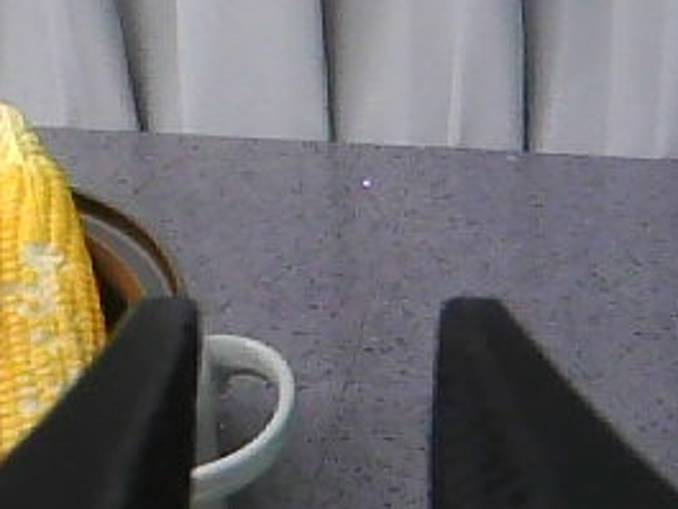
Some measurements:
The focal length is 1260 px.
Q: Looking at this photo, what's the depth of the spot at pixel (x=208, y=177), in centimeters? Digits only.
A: 79
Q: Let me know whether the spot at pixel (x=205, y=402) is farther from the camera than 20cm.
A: yep
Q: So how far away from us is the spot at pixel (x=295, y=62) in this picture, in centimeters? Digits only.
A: 79
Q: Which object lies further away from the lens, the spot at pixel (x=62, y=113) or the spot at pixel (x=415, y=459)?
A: spot at pixel (x=62, y=113)
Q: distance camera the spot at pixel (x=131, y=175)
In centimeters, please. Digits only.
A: 80
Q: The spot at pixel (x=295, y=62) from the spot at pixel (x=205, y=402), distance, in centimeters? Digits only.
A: 41
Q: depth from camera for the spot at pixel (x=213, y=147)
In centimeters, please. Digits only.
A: 83
